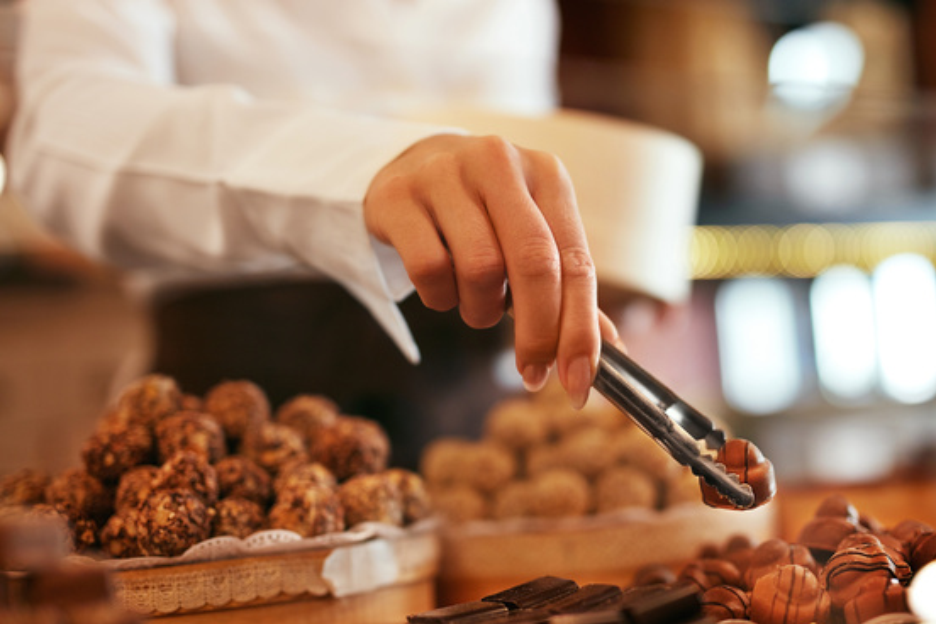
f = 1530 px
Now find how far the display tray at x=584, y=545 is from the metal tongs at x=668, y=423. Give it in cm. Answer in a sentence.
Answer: The estimated distance from the display tray at x=584, y=545 to the metal tongs at x=668, y=423 is 23.3 centimetres.
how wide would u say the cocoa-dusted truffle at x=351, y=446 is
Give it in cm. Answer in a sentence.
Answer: To grasp the cocoa-dusted truffle at x=351, y=446, the gripper must open about 3.2 centimetres.
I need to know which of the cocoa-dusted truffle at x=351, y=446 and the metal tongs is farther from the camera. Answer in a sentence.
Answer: Between the cocoa-dusted truffle at x=351, y=446 and the metal tongs, the greater distance from the camera belongs to the cocoa-dusted truffle.
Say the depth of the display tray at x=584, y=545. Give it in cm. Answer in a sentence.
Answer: The estimated depth of the display tray at x=584, y=545 from the camera is 71.7 centimetres.
